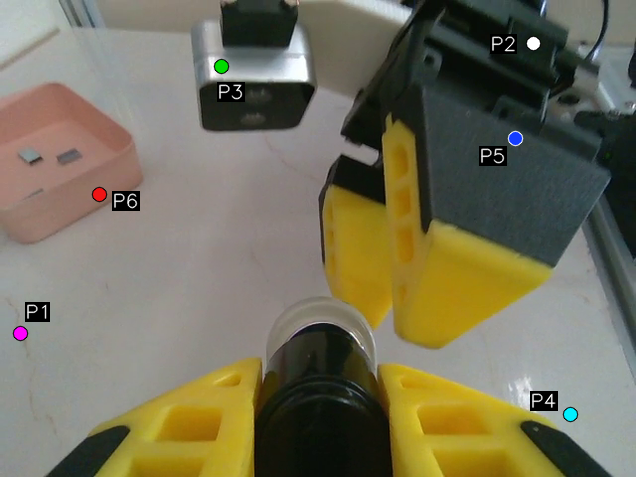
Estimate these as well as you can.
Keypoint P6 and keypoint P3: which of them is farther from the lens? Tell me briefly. Keypoint P6 is farther.
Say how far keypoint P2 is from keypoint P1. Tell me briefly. That's roughly 13.1 inches.
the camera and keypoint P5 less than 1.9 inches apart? no
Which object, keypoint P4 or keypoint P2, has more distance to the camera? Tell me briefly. Farther: keypoint P4
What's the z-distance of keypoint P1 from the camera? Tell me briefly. Keypoint P1 sits about 10.6 inches away.
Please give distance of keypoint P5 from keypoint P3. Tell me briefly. Looks like 3.5 inches.
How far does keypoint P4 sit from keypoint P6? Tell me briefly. approx 15.2 inches
